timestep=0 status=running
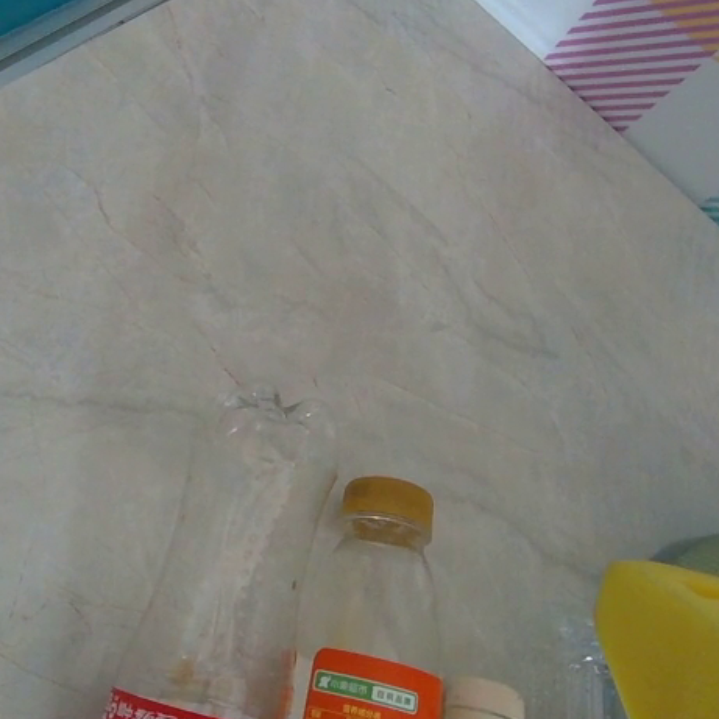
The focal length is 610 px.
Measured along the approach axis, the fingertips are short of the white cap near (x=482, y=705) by 98 millimeters.
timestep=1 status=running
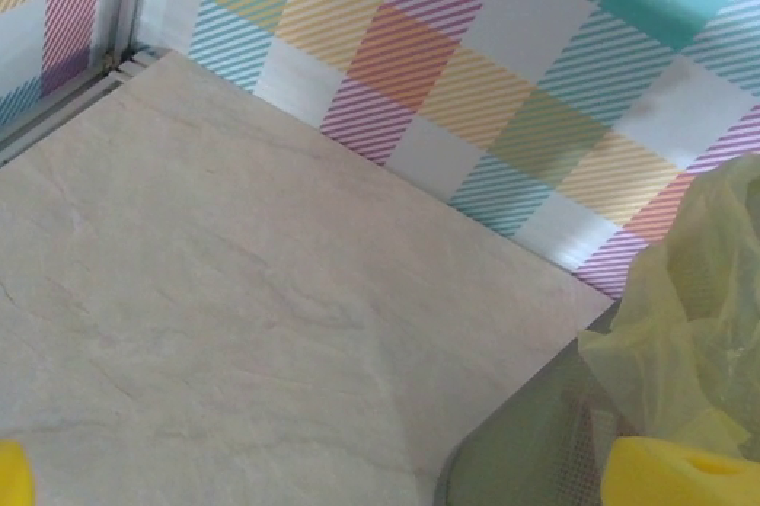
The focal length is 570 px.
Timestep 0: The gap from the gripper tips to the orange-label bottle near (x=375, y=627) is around 157 millimeters.
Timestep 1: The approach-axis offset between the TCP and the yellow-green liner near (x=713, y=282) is 129 millimeters.
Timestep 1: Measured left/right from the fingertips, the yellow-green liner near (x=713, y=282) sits 160 millimeters to the right.
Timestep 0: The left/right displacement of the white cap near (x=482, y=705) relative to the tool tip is 83 millimeters to the right.
